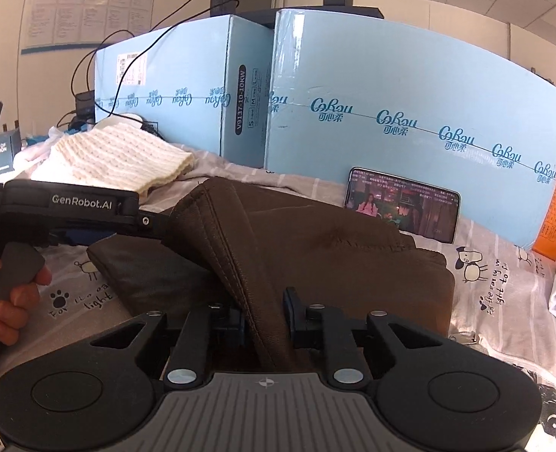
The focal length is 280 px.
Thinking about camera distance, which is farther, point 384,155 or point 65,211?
point 384,155

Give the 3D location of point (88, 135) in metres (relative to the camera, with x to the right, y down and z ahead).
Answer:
(-0.329, -0.159, 0.395)

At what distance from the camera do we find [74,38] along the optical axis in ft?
4.197

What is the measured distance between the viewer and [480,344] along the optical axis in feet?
0.569

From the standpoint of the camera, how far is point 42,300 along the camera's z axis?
0.539ft

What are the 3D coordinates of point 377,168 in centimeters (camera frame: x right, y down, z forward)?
(13.3, -7.6, 35.8)

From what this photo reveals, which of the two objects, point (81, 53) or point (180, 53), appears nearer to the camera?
point (180, 53)

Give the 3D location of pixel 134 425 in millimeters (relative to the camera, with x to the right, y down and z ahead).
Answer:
(-26, 37, 38)

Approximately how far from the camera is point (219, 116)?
0.409 metres

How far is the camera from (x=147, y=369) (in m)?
0.062

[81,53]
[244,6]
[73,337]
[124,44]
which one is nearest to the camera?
[73,337]

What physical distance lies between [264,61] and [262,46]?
0.030 meters

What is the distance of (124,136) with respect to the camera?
0.415m

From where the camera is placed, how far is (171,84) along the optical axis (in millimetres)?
438

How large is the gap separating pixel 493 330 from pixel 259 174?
0.349 metres

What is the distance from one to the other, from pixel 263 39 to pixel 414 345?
49.5 cm

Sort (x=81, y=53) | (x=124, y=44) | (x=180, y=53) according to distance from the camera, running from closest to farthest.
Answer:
1. (x=180, y=53)
2. (x=124, y=44)
3. (x=81, y=53)

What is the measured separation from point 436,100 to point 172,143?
0.441m

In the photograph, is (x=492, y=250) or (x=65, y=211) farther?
(x=492, y=250)

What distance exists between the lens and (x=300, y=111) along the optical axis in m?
0.355

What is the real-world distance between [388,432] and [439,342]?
0.130 feet

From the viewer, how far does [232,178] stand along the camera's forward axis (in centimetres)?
36.9

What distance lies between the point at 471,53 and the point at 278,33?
0.862 feet
